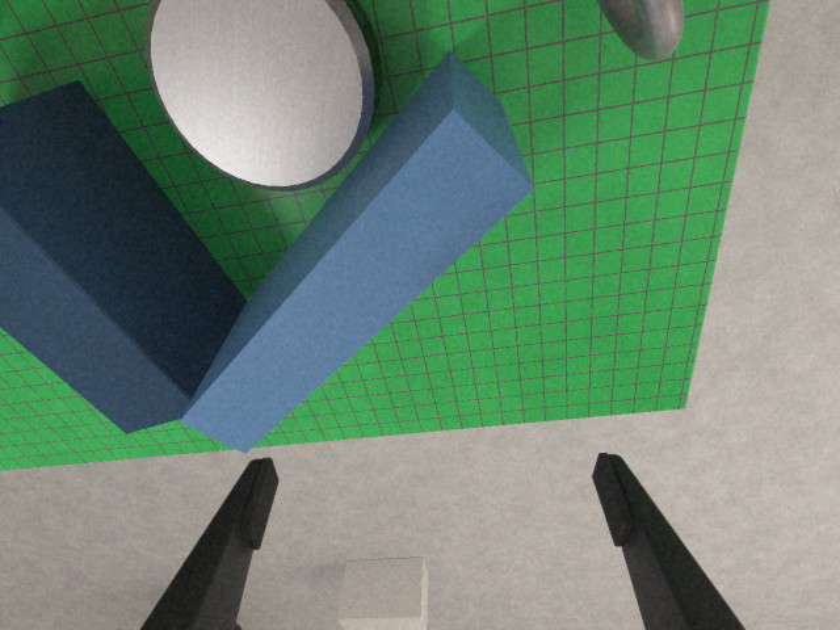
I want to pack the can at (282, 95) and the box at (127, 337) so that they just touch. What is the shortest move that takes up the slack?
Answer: 4 cm
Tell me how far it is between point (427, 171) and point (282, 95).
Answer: 8 cm
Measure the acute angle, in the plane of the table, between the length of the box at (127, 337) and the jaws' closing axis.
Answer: 69°
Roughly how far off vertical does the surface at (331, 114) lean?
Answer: 90°
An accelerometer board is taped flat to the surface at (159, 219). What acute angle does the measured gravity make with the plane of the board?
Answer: 0°
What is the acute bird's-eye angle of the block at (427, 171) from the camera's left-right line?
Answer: 49°
